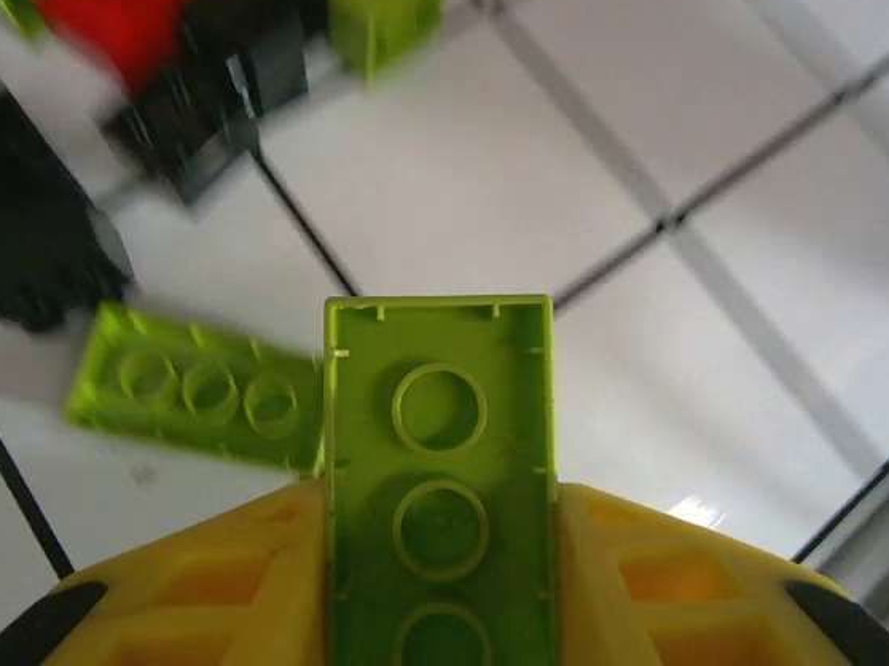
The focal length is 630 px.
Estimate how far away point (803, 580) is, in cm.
6.4
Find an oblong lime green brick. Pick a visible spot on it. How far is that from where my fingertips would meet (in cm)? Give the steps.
Where the fingertips would meet: pixel (433, 516), depth ≈ 9.4 cm
Oblong lime green brick: pixel (201, 387), depth ≈ 16.3 cm
Forward = object depth - fingertip depth = 16.3 - 9.4 = 6.9 cm
Right of the fingertips ≈ -5.9 cm
Down from the fingertips ≈ -0.8 cm
Distance = √(forward² + right² + down²) = √(6.9² + (-5.9)² + (-0.8)²) = 9.1 cm
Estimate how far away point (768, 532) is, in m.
0.18
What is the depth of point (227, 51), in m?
0.17
